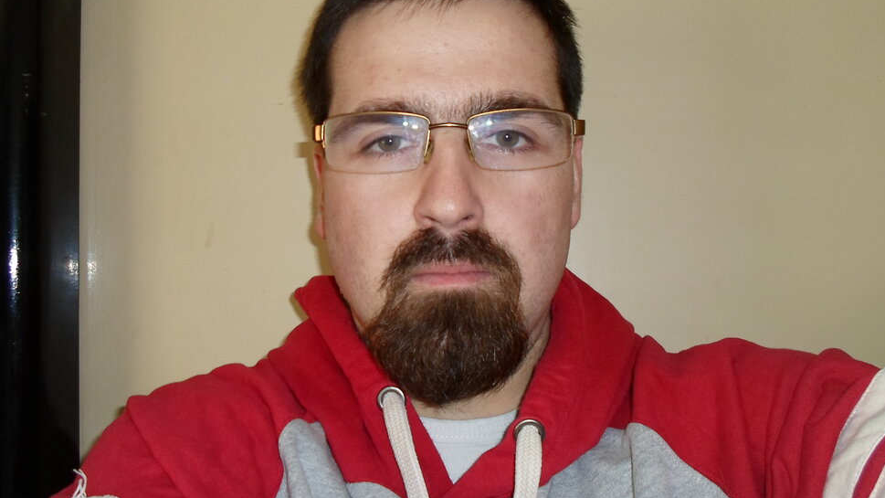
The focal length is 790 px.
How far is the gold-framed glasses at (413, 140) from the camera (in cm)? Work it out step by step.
Edges: (315, 140), (584, 135)
Actual span ~ 15.8 cm
Apparent span = sqrt((584 - 315)**2 + (140 - 135)**2) = 269 px
Distance from the camera = focal length * actual span / apparent span = 790 * 15.8 / 269 = 46.4 cm
